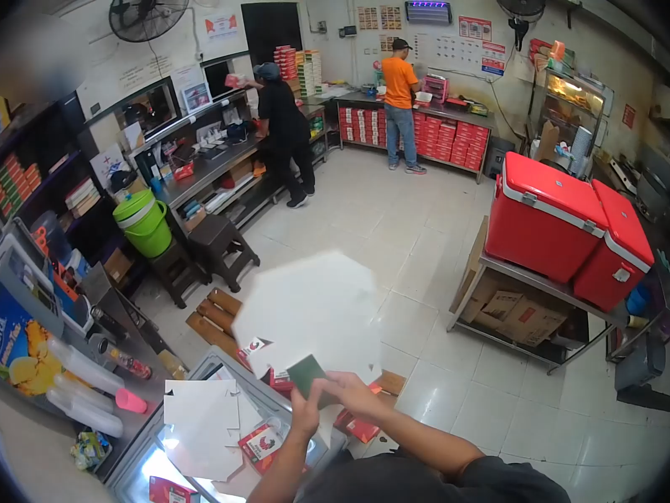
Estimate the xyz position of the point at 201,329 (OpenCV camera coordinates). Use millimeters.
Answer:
(-780, 460, 1316)

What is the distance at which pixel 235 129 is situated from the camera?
89.69 inches

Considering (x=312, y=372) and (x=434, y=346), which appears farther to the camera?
(x=434, y=346)

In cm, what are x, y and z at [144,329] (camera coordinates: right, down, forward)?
(-134.0, 55.1, 138.2)

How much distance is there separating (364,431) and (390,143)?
2.79 meters

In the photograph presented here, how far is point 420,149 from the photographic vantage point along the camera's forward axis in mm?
2754

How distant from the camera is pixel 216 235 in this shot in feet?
5.54

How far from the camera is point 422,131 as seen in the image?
2591mm

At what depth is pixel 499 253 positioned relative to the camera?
0.93 metres

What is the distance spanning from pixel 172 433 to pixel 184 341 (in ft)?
4.30

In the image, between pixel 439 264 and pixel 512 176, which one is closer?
pixel 512 176

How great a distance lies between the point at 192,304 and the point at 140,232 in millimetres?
770

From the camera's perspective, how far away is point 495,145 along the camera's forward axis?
2.46 metres

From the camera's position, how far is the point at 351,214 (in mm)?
2373

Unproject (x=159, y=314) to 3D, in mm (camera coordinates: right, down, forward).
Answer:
(-1541, 562, 1831)

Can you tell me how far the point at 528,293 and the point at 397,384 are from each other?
2.588 ft

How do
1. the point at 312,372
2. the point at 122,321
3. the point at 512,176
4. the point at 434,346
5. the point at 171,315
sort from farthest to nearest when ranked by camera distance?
1. the point at 171,315
2. the point at 434,346
3. the point at 122,321
4. the point at 512,176
5. the point at 312,372

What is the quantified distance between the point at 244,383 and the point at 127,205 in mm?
1493

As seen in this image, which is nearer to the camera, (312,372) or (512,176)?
(312,372)

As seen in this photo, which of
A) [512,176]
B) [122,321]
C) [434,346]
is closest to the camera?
[512,176]

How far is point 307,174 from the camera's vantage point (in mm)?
2571

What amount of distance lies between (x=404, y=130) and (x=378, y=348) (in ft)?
8.51

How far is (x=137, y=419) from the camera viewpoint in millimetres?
573
